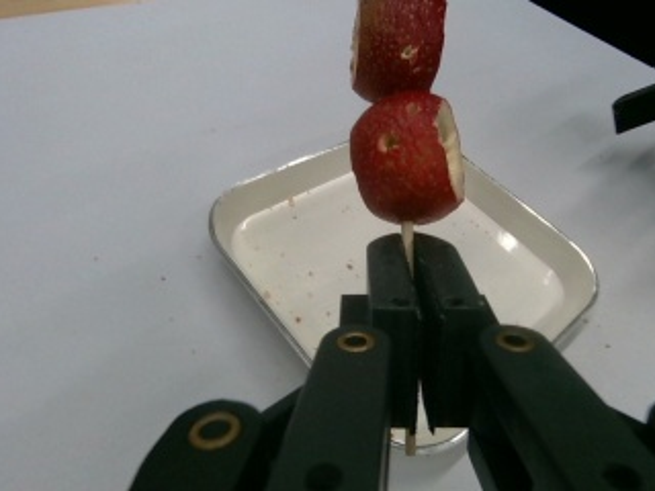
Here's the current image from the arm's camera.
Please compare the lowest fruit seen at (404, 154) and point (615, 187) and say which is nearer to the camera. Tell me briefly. It's the lowest fruit seen at (404, 154).
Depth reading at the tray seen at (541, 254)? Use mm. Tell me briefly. I'd say 232 mm.
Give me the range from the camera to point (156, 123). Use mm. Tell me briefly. The depth is 273 mm.
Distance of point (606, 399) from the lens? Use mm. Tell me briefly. About 187 mm from the camera.
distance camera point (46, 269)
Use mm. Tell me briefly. It's 202 mm away.
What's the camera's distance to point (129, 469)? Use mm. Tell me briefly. About 155 mm from the camera.
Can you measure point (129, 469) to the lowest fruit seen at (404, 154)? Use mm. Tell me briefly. About 142 mm, straight-line.
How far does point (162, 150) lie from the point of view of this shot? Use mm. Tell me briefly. Around 259 mm.
